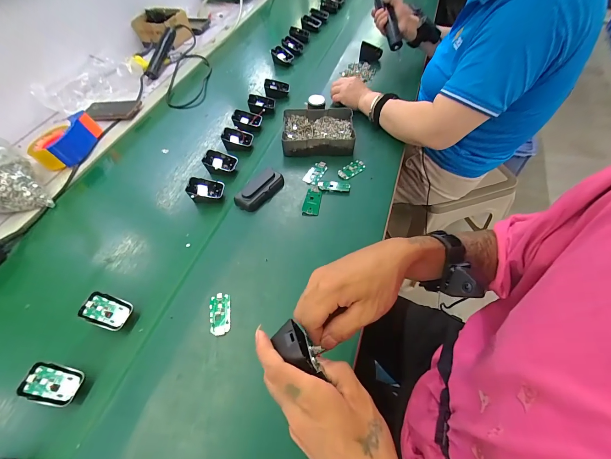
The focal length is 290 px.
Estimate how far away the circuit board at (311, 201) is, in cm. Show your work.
Edges: (314, 186), (308, 215)
Physical span ~ 5.9 cm
Span in pixels = sqrt((314 - 308)**2 + (215 - 186)**2) = 30 px
Distance = focal length * physical span / span in pixels = 290 * 5.9 / 30 = 57.0 cm
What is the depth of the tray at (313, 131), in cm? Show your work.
Edges: (281, 135), (355, 134)
Physical span ~ 17.0 cm
Span in pixels = sqrt((355 - 281)**2 + (135 - 134)**2) = 74 px
Distance = focal length * physical span / span in pixels = 290 * 17.0 / 74 = 66.6 cm
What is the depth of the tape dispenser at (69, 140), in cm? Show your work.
Edges: (39, 163), (98, 124)
Physical span ~ 17.0 cm
Span in pixels = sqrt((98 - 39)**2 + (163 - 124)**2) = 71 px
Distance = focal length * physical span / span in pixels = 290 * 17.0 / 71 = 69.4 cm
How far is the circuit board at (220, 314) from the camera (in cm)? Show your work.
Edges: (219, 292), (220, 336)
Physical span ~ 6.7 cm
Span in pixels = sqrt((220 - 219)**2 + (336 - 292)**2) = 44 px
Distance = focal length * physical span / span in pixels = 290 * 6.7 / 44 = 44.2 cm
